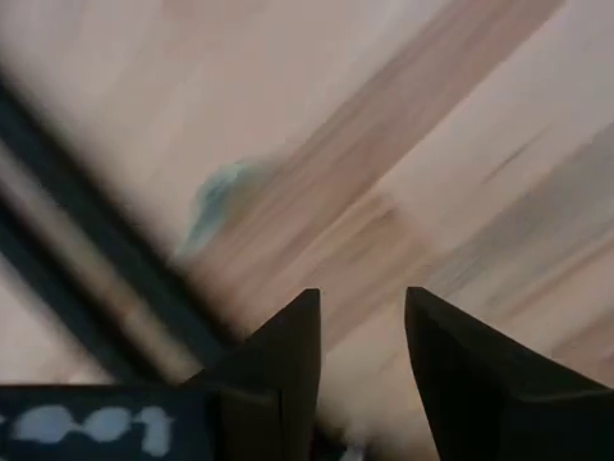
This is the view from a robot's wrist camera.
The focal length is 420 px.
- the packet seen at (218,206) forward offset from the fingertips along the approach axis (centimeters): 9.7
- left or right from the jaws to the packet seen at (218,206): left
